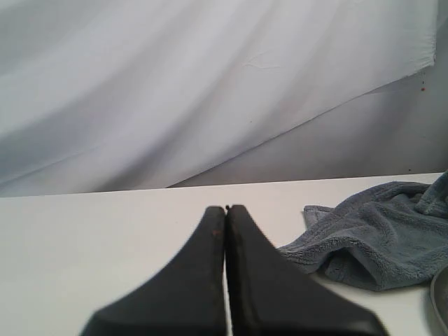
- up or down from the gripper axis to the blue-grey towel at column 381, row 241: down
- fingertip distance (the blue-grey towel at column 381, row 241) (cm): 31.2
